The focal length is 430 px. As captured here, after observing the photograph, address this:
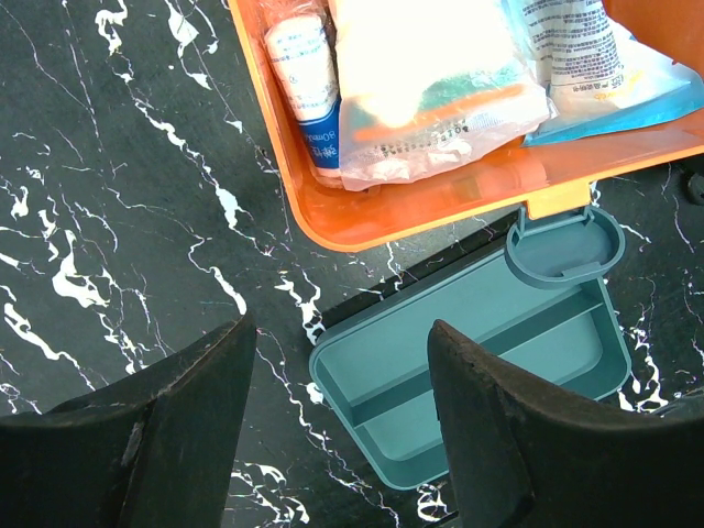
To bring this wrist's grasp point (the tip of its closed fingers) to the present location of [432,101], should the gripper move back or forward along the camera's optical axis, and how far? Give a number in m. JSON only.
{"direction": "forward", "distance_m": 0.048}

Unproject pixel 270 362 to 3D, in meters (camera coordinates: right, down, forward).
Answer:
(-0.058, 0.074, 0.336)

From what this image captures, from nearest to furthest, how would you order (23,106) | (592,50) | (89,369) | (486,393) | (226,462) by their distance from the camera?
(486,393) → (226,462) → (592,50) → (23,106) → (89,369)

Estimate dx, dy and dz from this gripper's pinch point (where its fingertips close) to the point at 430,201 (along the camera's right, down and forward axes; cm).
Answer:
(4.5, -5.1, 6.4)

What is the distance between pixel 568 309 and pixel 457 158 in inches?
7.56

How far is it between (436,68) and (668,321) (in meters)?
0.308

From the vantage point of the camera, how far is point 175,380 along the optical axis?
8.7 cm

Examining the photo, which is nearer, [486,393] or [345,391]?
[486,393]

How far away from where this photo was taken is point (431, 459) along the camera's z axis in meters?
0.365

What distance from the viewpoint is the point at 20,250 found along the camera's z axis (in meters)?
0.293

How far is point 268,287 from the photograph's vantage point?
0.316m

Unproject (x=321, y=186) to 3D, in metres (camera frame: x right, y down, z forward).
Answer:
(-0.014, -0.051, 0.276)

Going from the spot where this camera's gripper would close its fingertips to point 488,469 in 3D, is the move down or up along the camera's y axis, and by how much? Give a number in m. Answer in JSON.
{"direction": "down", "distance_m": 0.021}

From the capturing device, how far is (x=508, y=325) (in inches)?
13.35

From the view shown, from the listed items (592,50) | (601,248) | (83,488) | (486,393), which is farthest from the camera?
(592,50)

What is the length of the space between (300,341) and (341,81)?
0.197 m

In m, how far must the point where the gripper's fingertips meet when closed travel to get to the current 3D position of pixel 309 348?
0.192

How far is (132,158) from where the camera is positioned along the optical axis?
279 millimetres

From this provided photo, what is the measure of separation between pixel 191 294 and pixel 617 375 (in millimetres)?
334

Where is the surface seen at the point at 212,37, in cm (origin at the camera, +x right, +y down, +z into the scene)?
(-8.0, -14.0, 26.1)

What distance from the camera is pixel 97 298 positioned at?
308mm

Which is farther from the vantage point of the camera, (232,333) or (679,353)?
(679,353)

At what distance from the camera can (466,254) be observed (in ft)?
1.050

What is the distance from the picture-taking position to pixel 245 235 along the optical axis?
302 mm

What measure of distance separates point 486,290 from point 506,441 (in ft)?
0.872

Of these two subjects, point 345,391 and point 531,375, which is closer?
point 531,375

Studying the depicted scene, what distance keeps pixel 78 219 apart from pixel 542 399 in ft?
1.009
